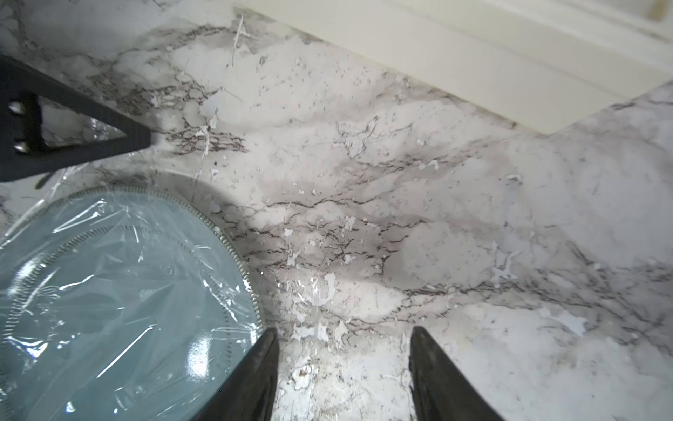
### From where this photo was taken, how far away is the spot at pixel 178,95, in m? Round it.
0.20m

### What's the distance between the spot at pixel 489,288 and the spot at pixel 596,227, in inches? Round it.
4in

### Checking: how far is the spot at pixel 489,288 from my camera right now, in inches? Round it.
7in

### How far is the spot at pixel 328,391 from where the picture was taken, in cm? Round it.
17cm

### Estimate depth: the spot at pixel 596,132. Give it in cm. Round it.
18cm

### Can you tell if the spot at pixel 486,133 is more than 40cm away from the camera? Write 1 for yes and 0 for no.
0

